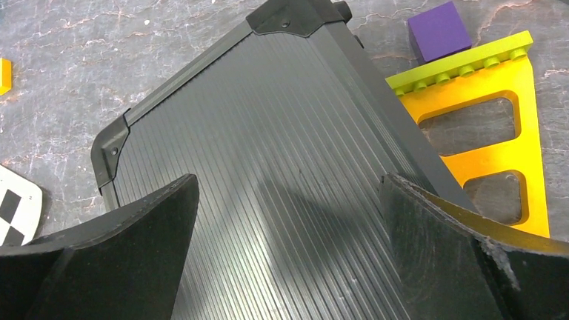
Distance the end effector must still advance to draw level with the lid? Round it. About 5 cm.
Sideways adjustment for the purple block? Round it. Right by 10 cm.
Project the fingertip-to-purple block vector onto the approach axis: how long is it? Round it. About 12 cm.
